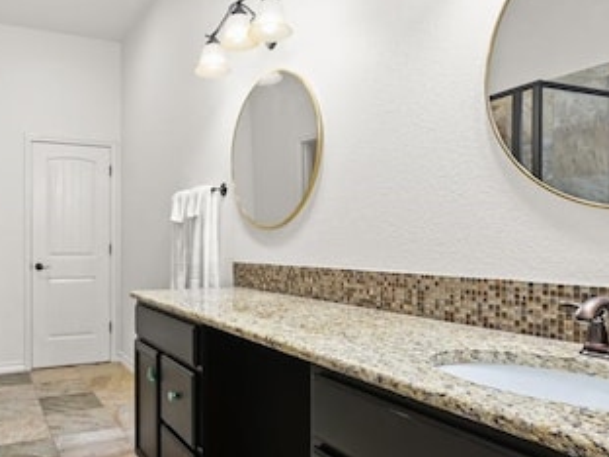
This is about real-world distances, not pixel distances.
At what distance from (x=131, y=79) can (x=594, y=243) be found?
3766 mm

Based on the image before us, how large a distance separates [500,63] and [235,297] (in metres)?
1.23

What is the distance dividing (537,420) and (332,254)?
134 centimetres

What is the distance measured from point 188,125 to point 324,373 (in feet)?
7.88

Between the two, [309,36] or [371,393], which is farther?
[309,36]

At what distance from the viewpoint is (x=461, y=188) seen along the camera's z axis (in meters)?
1.60

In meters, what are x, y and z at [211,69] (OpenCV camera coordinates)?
(-0.47, -0.78, 2.46)

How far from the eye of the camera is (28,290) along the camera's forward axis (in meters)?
3.88

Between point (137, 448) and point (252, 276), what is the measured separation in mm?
967

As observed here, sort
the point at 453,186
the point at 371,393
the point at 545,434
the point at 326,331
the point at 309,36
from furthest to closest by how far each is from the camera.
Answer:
the point at 309,36 → the point at 453,186 → the point at 326,331 → the point at 371,393 → the point at 545,434

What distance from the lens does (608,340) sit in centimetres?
118

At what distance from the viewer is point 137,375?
2.22m

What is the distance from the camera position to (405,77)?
69.4 inches

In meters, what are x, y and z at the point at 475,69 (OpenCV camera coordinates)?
(0.44, -0.44, 1.57)

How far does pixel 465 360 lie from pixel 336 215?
0.90 m

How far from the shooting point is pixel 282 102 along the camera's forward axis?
2298mm

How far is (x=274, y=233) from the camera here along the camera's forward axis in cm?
235

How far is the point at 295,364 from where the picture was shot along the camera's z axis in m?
1.80

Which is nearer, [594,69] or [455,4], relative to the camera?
[594,69]

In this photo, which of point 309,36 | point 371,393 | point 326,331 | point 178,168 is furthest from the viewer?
point 178,168

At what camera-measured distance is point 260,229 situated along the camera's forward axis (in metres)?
2.43

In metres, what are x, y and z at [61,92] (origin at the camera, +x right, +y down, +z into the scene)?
(-2.13, -1.20, 4.09)

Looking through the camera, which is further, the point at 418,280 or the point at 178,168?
the point at 178,168
